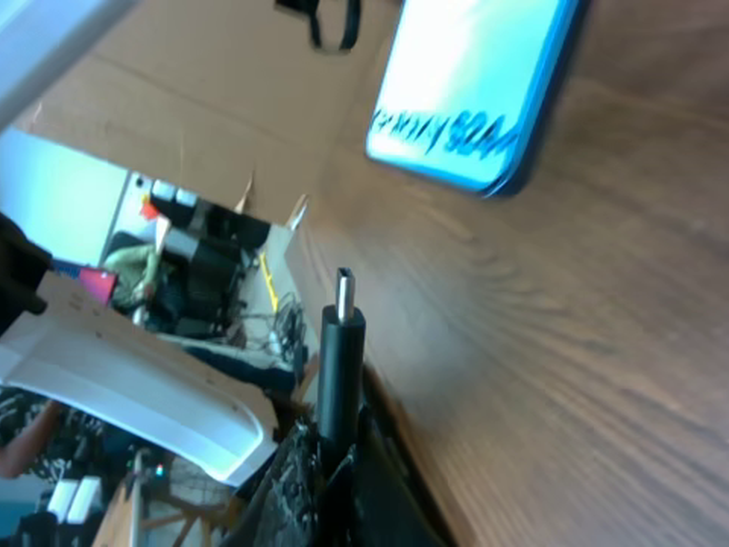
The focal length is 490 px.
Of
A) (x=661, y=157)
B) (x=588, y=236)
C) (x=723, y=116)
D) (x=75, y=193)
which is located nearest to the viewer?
(x=723, y=116)

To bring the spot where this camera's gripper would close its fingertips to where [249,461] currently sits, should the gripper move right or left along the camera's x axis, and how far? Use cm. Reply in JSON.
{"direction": "left", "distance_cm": 8.2}

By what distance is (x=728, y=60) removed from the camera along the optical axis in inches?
12.81

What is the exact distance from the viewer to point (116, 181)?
3.19 meters

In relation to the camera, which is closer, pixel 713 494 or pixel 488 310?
pixel 713 494

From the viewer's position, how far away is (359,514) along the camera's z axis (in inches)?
2.52

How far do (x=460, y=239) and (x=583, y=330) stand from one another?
0.17 m

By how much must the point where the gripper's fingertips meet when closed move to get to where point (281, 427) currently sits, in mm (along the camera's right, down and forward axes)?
(-61, 85, 287)

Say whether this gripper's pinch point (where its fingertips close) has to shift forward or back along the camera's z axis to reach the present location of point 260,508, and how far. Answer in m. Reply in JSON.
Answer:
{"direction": "back", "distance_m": 0.031}

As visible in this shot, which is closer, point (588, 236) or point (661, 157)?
point (661, 157)

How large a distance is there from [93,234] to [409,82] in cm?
356.6

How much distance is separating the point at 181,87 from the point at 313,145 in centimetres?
23.3

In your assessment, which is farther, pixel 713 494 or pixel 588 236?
pixel 588 236

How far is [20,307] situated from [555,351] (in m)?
0.35

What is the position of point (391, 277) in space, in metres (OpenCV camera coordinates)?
(0.031, 0.005, 0.591)

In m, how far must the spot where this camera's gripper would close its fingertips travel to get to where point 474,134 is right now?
0.08

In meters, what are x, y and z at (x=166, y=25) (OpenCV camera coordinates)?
(-0.294, -0.369, 0.716)

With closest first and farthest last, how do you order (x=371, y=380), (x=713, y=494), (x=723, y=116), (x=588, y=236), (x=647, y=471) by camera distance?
(x=713, y=494), (x=647, y=471), (x=723, y=116), (x=588, y=236), (x=371, y=380)

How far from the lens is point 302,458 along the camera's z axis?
76 millimetres

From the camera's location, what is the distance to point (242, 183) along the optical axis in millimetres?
841

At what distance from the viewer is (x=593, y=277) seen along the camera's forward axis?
36.4 centimetres

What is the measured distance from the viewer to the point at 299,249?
86.0 cm

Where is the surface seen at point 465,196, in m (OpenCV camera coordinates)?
(0.104, -0.079, 0.513)

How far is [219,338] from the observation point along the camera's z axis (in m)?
3.21

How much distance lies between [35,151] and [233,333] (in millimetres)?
1669

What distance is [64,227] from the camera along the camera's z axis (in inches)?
123.63

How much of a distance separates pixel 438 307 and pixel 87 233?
10.901 ft
